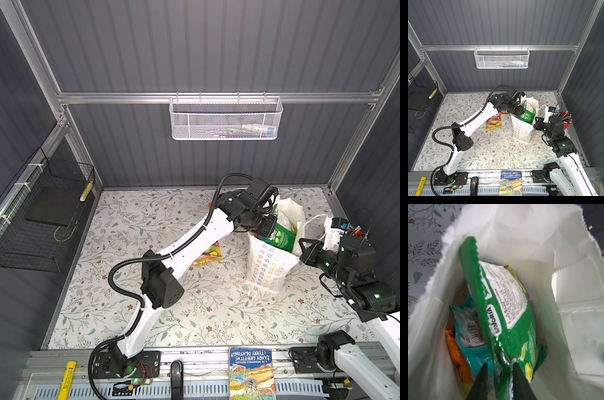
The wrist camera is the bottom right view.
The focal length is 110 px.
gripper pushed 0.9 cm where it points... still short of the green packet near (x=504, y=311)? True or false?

True

